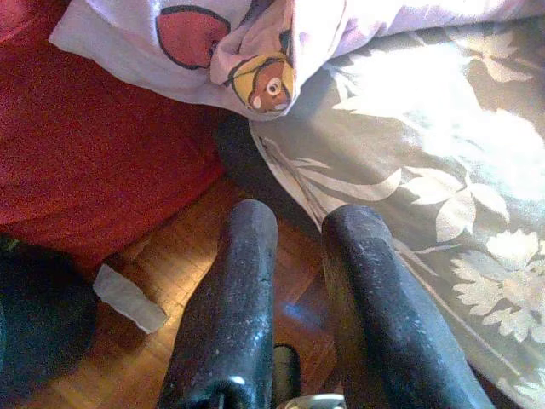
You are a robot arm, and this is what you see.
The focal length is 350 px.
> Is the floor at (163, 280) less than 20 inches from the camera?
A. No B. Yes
A. No
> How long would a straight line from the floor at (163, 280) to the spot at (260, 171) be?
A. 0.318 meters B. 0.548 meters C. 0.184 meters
A. 0.318 meters
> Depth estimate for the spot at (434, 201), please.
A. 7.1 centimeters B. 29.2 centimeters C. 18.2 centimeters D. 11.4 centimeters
B. 29.2 centimeters
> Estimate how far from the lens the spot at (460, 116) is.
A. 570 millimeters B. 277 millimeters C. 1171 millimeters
B. 277 millimeters
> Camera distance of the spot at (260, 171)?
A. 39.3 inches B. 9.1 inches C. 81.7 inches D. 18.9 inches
D. 18.9 inches
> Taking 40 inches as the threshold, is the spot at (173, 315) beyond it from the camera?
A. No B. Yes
A. No
